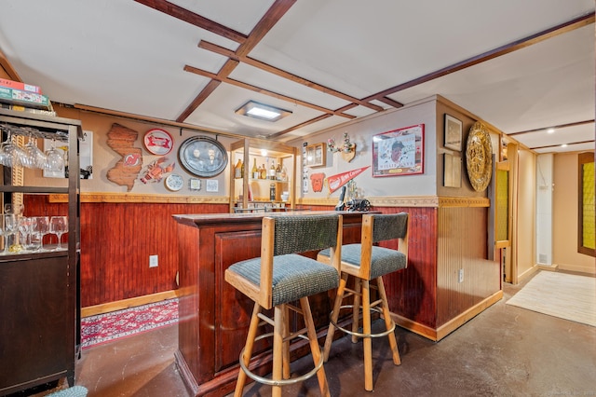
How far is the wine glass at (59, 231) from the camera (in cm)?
166.4
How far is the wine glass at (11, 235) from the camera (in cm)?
149.5
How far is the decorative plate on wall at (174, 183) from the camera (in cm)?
306.8
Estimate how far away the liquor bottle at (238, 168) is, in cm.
345.5
